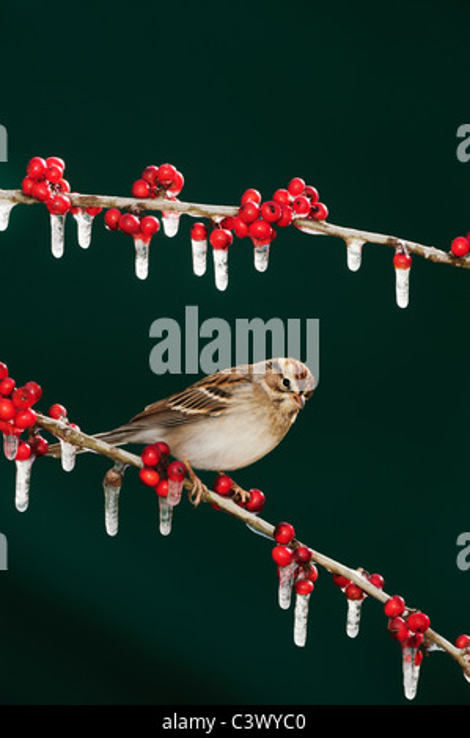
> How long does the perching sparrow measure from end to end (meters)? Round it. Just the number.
0.13
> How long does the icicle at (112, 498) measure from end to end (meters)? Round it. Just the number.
0.03
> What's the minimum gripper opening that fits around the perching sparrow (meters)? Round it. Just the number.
0.05
